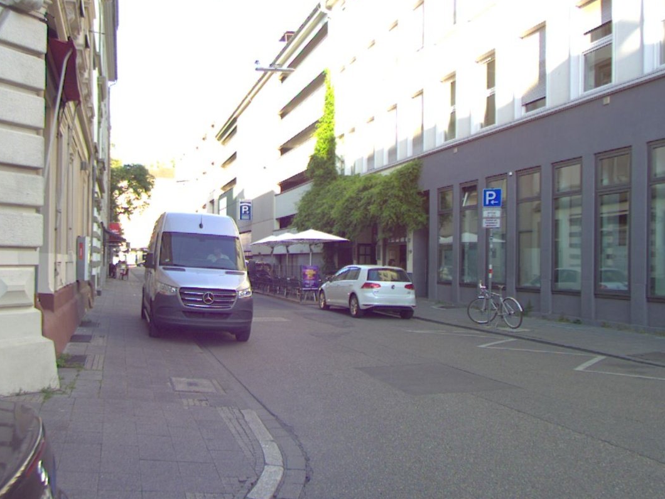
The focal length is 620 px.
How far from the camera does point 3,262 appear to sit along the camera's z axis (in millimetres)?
5951

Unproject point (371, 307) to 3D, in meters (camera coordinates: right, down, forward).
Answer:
(1.02, 1.55, 17.98)

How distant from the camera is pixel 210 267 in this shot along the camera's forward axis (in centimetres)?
1186

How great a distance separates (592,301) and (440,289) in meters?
6.11

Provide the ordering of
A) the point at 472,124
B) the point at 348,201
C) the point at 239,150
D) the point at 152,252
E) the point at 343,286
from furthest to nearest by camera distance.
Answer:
1. the point at 239,150
2. the point at 348,201
3. the point at 472,124
4. the point at 343,286
5. the point at 152,252

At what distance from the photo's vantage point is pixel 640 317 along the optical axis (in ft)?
47.6

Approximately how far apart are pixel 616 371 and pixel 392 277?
344 inches

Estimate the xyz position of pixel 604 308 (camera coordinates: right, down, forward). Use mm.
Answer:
(6099, 1305, 15550)

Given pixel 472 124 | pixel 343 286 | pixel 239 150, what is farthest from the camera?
pixel 239 150

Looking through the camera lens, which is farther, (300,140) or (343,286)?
(300,140)

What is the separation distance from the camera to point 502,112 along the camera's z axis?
1912 centimetres

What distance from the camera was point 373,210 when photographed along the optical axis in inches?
984

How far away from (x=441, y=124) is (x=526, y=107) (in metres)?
4.41

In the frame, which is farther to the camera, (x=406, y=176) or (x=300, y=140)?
(x=300, y=140)

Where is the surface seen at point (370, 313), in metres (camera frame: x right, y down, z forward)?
(1.04, 1.78, 18.55)

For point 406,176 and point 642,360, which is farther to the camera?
point 406,176

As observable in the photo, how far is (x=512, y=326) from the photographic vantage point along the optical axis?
15.2 metres

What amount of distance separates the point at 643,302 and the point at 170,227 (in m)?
10.1

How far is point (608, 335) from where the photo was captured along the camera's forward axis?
527 inches

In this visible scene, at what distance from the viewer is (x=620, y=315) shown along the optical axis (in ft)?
49.7

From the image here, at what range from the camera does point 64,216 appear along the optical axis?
11.1 m

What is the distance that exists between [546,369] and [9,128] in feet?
24.6

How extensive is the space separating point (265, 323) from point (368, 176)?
12.1 meters
